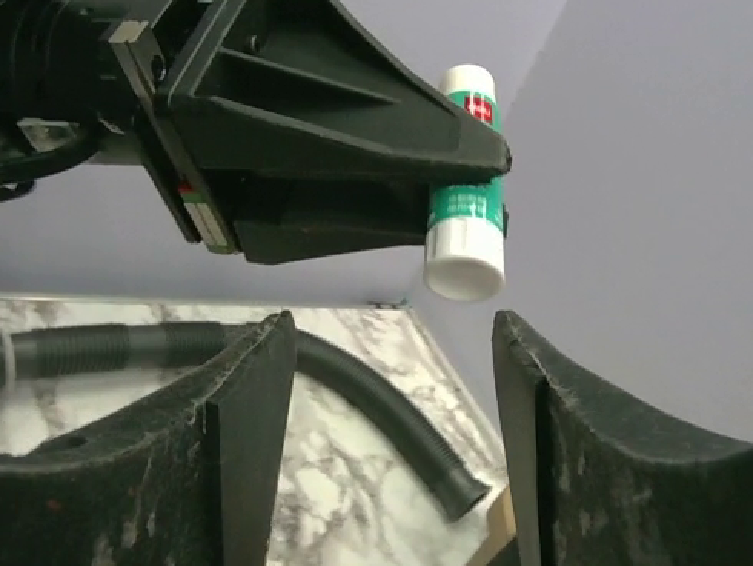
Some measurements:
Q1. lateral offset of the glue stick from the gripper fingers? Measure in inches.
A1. Right by 0.7 inches

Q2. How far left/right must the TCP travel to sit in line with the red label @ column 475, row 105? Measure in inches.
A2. Right by 0.9 inches

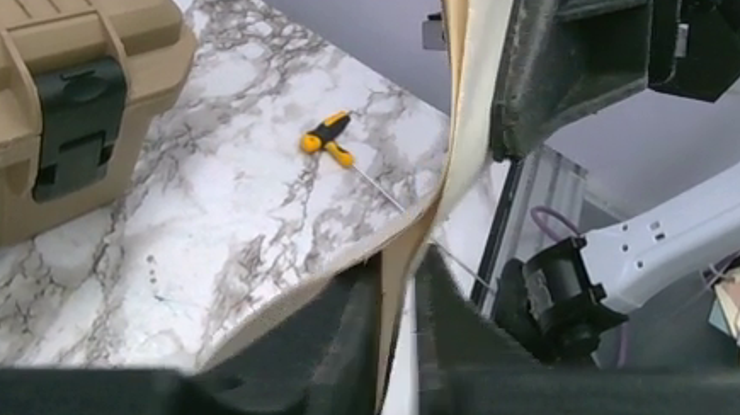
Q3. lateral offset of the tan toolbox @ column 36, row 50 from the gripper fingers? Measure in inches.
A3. Left by 8.2 inches

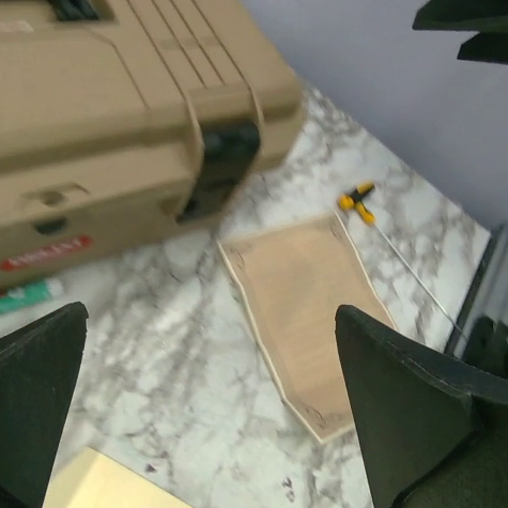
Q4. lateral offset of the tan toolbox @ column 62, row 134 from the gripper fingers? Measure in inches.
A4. Left by 3.7 inches

